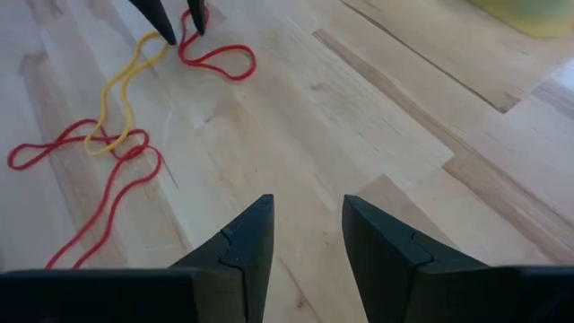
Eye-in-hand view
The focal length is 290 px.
Q1. With respect to the gripper, is the yellow bin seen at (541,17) located on the left or on the right?
A1. Right

Q2. vertical offset of the yellow bin from the tool axis in the end effector's frame, in m?
A2. Up 0.079 m

Q3. From the tips of the fingers, how far forward along the approach axis is the yellow bin, in m?
A3. 0.147 m

